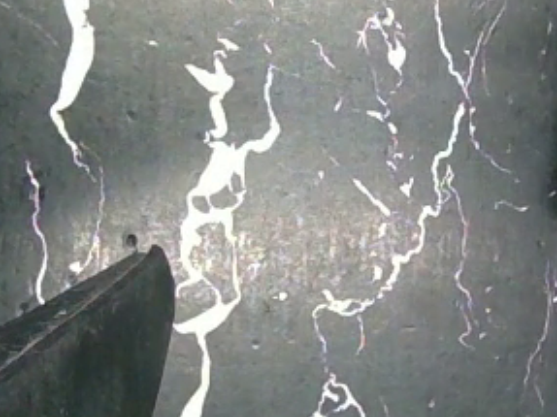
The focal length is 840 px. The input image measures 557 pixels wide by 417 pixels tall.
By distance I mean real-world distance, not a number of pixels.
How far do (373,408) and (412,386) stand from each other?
0.050 feet

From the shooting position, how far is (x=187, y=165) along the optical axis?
0.806 feet

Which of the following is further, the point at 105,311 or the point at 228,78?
the point at 228,78

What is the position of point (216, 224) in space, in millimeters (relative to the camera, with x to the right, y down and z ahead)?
(-17, 4, 252)

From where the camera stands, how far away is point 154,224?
0.247 m

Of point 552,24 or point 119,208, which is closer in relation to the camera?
point 119,208

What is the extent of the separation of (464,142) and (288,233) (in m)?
0.065

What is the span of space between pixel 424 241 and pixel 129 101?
0.103 m

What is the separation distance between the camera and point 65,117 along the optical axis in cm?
23.3

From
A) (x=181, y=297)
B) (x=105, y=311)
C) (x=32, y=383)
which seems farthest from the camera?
(x=181, y=297)

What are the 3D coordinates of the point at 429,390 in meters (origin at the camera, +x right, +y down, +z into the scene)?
(0.053, 0.063, 0.287)

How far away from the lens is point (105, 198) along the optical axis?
241 millimetres

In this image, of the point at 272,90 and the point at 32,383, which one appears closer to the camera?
the point at 32,383

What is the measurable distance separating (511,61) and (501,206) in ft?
0.162

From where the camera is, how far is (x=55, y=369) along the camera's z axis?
106 mm

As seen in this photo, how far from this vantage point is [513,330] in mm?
292

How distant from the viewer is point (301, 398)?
0.898 feet

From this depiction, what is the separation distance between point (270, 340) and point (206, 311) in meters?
0.023

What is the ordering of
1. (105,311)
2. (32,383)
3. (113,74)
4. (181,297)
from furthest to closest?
(181,297), (113,74), (105,311), (32,383)

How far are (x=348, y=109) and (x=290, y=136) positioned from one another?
0.065 feet

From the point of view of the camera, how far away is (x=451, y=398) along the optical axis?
29.0 cm

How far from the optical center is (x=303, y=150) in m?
0.254

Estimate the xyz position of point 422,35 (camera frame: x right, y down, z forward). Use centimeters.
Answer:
(4.5, -5.4, 25.6)
